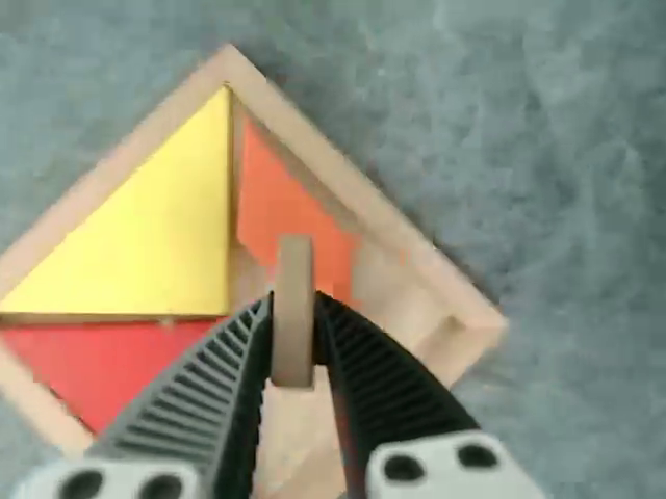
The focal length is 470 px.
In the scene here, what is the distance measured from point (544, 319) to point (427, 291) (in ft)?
0.11

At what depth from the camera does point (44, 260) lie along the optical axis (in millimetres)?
135

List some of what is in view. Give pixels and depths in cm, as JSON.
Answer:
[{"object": "tray", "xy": [354, 182], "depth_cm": 13.3}]

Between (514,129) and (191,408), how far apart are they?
0.347 ft

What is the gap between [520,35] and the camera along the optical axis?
0.12m

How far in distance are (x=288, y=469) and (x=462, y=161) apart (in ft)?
0.33

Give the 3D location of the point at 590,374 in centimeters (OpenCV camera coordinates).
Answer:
(7.8, 3.8, 13.8)

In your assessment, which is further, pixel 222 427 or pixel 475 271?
pixel 475 271

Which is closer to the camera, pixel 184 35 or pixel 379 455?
pixel 379 455

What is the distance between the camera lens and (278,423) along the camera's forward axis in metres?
0.13

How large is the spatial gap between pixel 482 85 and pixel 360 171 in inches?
1.56

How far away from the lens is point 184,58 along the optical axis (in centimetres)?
14.1

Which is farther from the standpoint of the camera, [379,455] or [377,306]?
[377,306]

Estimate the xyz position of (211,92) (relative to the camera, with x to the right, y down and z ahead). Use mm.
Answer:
(-31, -43, 135)

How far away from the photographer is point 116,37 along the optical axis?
0.14 meters

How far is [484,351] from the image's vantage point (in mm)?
138

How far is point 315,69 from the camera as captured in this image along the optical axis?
13.9 cm

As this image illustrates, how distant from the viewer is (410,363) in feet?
0.32
